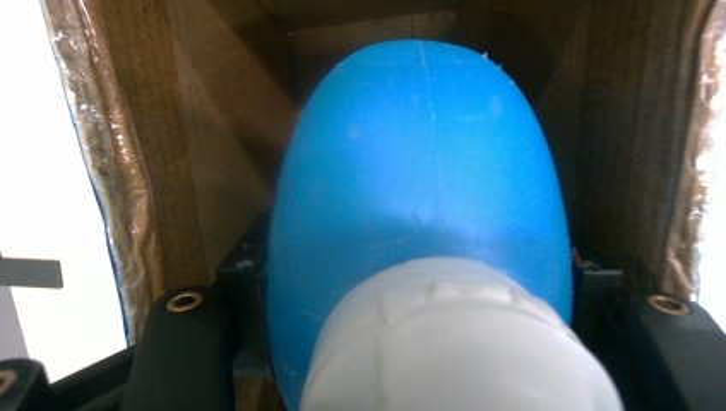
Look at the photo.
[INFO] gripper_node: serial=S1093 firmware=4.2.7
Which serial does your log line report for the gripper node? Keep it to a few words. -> Serial S1093
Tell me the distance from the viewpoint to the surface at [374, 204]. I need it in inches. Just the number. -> 2.8
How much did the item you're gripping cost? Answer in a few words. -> Can't tell from a photo
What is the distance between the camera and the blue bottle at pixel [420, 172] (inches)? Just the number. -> 2.8
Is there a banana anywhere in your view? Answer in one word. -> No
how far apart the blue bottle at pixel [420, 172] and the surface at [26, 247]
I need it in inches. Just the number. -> 12.3
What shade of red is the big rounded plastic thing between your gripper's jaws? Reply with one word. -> Blue
